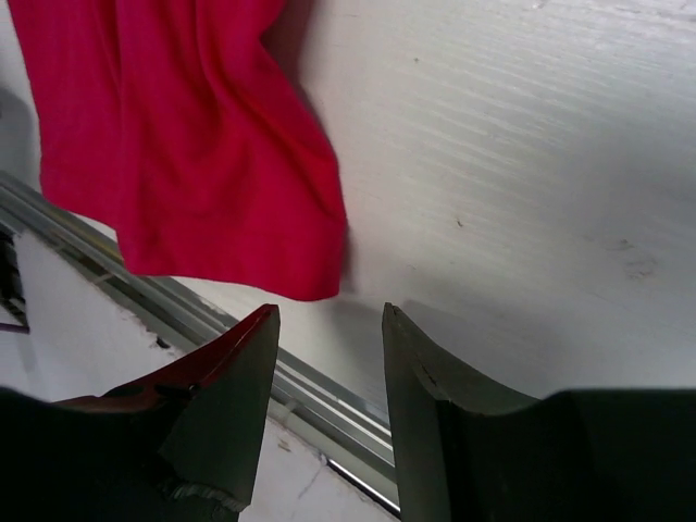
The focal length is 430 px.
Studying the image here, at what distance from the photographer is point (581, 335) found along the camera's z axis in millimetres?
124

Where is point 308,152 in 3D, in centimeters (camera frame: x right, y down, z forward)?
(-1.4, -3.9, 14.5)

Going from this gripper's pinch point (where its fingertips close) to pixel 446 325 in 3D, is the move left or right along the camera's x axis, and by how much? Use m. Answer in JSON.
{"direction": "right", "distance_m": 0.040}

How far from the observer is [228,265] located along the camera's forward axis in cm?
17.5

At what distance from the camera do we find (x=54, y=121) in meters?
0.22

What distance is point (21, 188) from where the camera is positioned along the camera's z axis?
0.29m

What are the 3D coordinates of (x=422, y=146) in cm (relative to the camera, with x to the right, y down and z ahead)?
(2.3, -3.7, 12.9)

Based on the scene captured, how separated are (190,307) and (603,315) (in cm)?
19.3

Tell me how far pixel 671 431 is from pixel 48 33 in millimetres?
269

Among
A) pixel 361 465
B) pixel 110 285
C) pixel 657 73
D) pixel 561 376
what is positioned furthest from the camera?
pixel 110 285

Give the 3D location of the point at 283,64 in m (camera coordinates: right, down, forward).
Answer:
(-0.022, -0.069, 0.145)

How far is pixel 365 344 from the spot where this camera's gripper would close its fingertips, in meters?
0.03

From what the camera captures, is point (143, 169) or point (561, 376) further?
point (143, 169)

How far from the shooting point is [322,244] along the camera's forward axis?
0.497 feet

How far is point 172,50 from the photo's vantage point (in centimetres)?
15.1

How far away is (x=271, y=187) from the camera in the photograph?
15.5cm

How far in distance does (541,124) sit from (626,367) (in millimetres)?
72

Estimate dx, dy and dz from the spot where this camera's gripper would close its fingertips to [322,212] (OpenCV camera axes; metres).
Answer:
(-0.003, -0.036, 0.001)

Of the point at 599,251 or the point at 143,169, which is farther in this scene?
the point at 143,169

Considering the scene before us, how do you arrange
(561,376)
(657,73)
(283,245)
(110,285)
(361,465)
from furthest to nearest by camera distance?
(110,285)
(361,465)
(283,245)
(561,376)
(657,73)

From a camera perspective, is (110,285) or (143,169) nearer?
(143,169)

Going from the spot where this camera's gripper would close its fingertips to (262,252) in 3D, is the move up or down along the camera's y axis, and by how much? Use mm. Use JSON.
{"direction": "up", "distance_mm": 22}

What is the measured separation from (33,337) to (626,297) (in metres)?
0.44

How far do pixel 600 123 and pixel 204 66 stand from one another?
122 millimetres

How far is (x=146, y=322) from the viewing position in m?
0.26

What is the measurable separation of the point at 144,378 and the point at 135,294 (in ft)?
0.67

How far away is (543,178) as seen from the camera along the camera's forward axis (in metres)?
0.12
